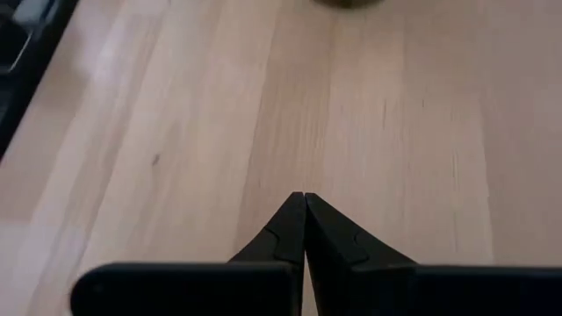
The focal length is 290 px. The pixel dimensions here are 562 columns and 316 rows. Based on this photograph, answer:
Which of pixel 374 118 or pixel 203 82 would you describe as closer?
pixel 374 118

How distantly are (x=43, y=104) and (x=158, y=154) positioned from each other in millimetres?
114

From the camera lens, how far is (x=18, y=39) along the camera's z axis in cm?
21.8

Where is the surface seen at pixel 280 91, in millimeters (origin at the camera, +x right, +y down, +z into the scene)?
(1, -45, 199)

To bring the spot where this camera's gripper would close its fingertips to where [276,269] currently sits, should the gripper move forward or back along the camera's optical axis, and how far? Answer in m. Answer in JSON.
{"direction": "back", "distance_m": 0.075}

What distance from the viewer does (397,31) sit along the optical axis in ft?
0.67

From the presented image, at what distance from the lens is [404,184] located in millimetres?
168

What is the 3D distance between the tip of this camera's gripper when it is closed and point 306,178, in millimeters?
68

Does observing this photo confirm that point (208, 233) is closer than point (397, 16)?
Yes

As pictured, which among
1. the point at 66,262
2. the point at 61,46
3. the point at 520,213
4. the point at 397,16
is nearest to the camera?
the point at 520,213

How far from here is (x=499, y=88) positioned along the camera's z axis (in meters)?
0.18

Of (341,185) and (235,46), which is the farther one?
(235,46)

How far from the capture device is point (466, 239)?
0.507ft

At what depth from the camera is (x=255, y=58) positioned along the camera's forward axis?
0.694 ft

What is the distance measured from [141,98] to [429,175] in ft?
0.67

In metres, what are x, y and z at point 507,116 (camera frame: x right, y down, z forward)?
(0.141, -0.025, 0.174)

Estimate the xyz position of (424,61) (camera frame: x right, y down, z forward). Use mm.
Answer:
(99, -65, 194)

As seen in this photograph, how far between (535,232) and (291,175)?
0.14 metres

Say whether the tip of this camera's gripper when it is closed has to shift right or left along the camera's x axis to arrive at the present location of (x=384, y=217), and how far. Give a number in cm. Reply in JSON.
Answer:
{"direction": "right", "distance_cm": 5.0}

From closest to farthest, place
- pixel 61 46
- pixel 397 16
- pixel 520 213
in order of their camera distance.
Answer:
1. pixel 520 213
2. pixel 397 16
3. pixel 61 46

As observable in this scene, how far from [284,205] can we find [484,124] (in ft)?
0.51

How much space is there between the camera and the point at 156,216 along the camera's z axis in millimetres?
180

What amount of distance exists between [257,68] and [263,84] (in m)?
0.01

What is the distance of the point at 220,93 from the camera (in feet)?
0.67

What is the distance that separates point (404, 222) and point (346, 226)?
102mm

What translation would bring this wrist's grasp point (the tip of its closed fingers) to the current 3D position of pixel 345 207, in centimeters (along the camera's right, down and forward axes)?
(2.8, 1.2, 5.9)

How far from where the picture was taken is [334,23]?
0.701ft
